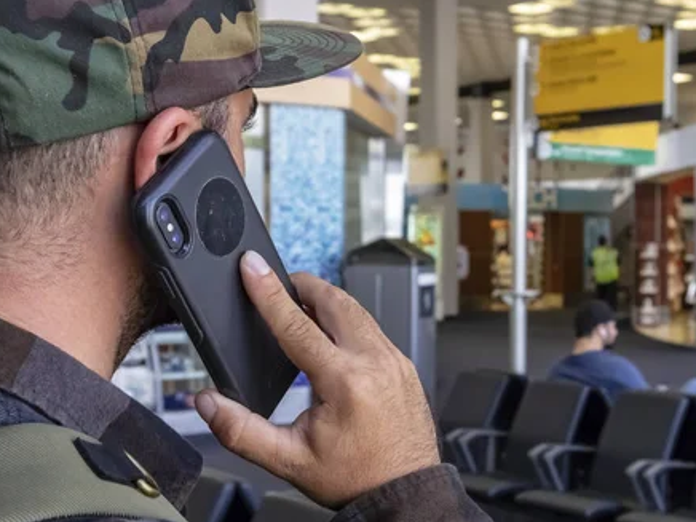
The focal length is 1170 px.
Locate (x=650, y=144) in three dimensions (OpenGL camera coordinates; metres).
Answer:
(2.39, 0.92, -9.15)

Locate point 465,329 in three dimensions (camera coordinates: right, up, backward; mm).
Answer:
(1942, -1136, -19254)

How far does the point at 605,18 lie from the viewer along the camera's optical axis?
21.2m

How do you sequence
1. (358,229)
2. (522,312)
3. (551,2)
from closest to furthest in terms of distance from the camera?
(522,312) < (358,229) < (551,2)

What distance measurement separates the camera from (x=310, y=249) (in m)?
8.55

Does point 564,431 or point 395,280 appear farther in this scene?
point 395,280

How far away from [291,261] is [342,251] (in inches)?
19.2

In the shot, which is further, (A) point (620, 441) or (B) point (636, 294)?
(B) point (636, 294)

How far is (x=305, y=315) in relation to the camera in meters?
0.84

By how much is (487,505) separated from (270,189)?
11.9 ft

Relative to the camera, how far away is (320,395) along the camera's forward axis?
32.1 inches

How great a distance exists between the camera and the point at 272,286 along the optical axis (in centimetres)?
84

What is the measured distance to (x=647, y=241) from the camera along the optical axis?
828 inches

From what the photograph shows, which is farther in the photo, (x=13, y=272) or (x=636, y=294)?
(x=636, y=294)

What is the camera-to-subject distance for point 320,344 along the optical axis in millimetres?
820

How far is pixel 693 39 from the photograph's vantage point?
23.4 meters

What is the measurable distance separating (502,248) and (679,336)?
381 inches

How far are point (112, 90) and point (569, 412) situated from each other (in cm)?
478

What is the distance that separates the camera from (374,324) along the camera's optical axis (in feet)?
2.83

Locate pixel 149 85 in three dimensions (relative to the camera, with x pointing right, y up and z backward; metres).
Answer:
(-0.12, 0.11, -0.73)

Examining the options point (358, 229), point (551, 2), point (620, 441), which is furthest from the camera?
point (551, 2)

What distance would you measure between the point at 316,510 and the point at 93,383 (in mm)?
2007

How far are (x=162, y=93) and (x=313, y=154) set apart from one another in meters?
7.76
